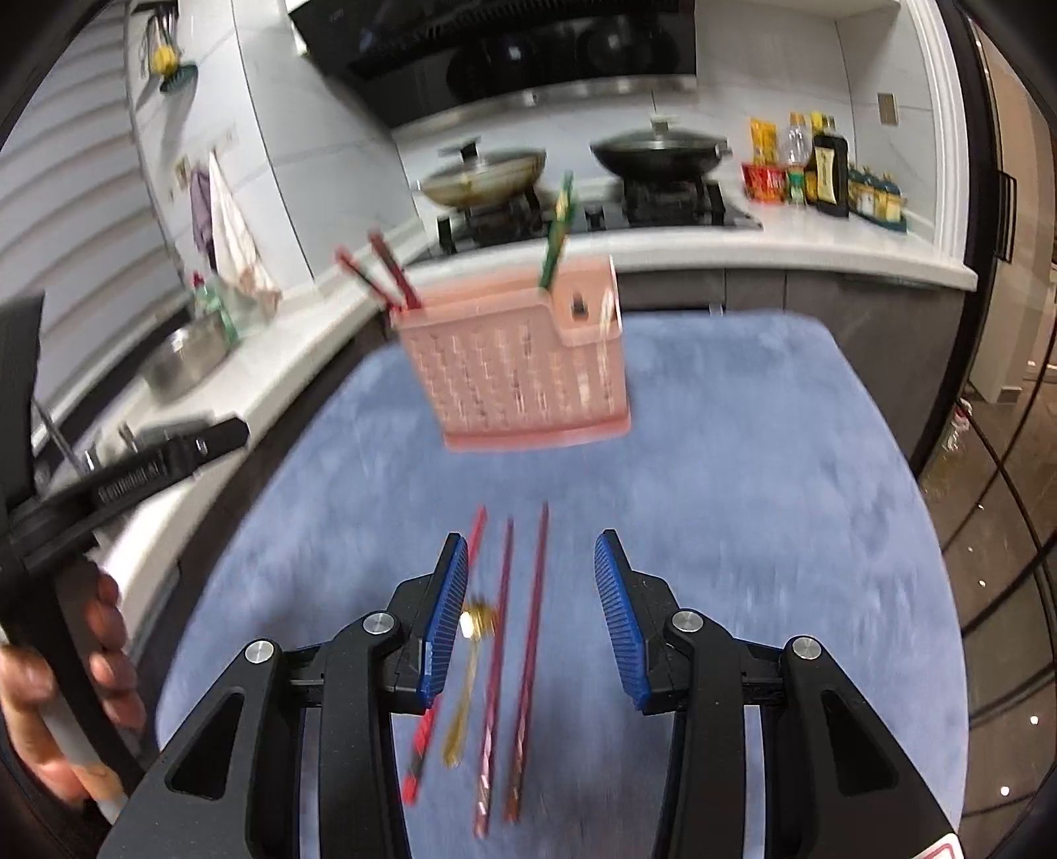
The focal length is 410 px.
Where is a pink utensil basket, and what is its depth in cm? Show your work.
Position in the image: (515, 365)
Endpoints: (418, 376), (621, 344)
Span in pixels = sqrt((621 - 418)**2 + (376 - 344)**2) = 206 px
Actual span ~ 17.7 cm
Distance from the camera = focal length * actual span / span in pixels = 410 * 17.7 / 206 = 35.2 cm
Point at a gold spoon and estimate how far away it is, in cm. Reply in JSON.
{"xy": [479, 618], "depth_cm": 25.6}
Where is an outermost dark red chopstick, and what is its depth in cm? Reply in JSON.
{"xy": [519, 750], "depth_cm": 19.3}
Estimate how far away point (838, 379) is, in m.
0.356
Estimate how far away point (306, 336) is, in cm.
63.9
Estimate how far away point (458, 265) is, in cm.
72.2
